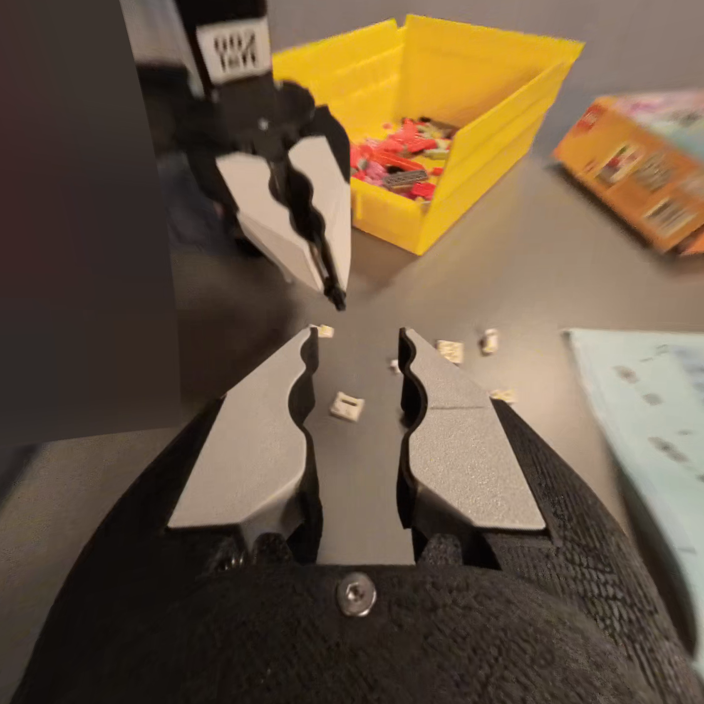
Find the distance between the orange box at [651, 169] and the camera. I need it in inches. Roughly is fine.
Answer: Its depth is about 12 inches.
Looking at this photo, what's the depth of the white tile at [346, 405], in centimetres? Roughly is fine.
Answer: It's 21 centimetres away.
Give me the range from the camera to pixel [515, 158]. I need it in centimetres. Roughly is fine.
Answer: 38 centimetres or so.
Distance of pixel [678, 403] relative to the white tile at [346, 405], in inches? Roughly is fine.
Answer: About 8 inches apart.
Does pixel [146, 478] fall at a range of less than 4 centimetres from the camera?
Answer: no
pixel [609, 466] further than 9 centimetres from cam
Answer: yes
